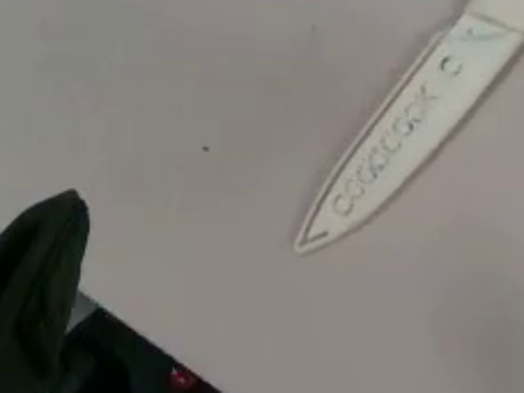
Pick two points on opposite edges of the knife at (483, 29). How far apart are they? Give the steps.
Physical size: about 2.3 cm
Opposite edges: (462, 12), (514, 54)
Apparent size = sqrt((514 - 462)^2 + (54 - 12)^2) = 67 px
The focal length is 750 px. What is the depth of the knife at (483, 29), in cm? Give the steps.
Distance from the camera = focal length * physical size / apparent size = 750 * 2.3 / 67 = 25.7 cm
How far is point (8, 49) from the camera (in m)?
0.297
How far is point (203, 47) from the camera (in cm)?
28.0
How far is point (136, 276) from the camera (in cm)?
27.9
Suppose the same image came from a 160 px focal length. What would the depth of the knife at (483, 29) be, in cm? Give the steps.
Distance from the camera = focal length * physical size / apparent size = 160 * 2.3 / 67 = 5.5 cm
